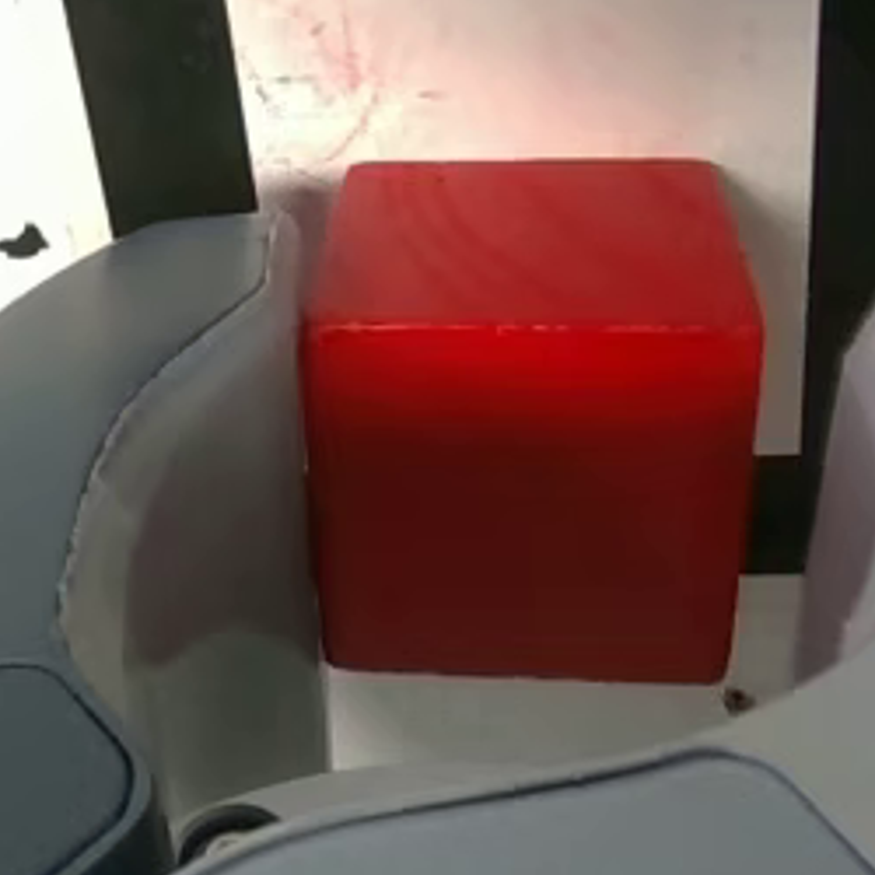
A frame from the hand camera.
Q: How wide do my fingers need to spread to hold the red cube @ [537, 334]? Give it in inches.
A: About 1.5 inches
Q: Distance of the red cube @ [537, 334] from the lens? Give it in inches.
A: About 4.6 inches
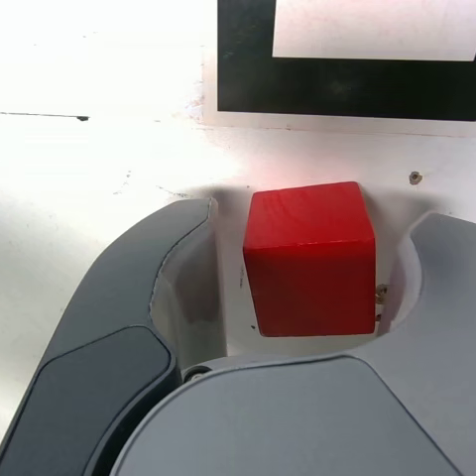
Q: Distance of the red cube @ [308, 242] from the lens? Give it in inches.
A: About 4.5 inches
